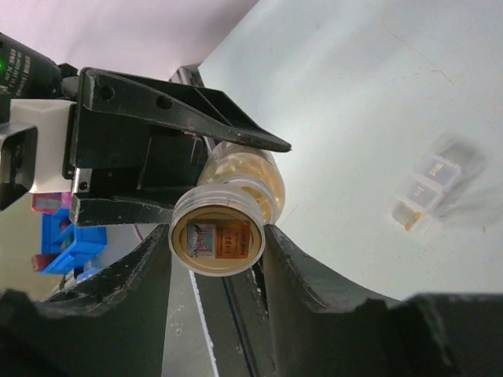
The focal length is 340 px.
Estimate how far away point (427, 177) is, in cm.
37.8
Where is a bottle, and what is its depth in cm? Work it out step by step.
Position in the image: (235, 202)
Edges: (188, 192), (263, 226)
Span in the image = sqrt((263 - 188)**2 + (226 - 192)**2) = 82 px
Actual span ~ 3.3 cm
Depth = focal length * actual span / span in the image = 340 * 3.3 / 82 = 13.7 cm
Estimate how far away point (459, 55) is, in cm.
38.5
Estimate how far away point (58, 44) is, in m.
0.670
